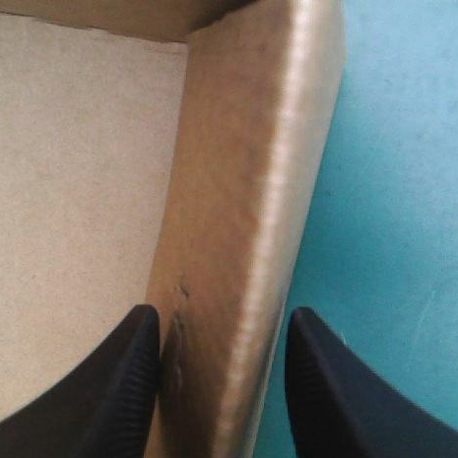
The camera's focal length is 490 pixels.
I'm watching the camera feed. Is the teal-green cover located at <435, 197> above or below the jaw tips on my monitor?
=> Above
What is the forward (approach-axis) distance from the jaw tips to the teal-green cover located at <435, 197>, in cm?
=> 5.4 centimetres
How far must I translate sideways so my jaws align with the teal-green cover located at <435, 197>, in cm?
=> Right by 7.2 centimetres
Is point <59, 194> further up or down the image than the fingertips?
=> Up
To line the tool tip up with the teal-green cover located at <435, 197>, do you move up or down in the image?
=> Up
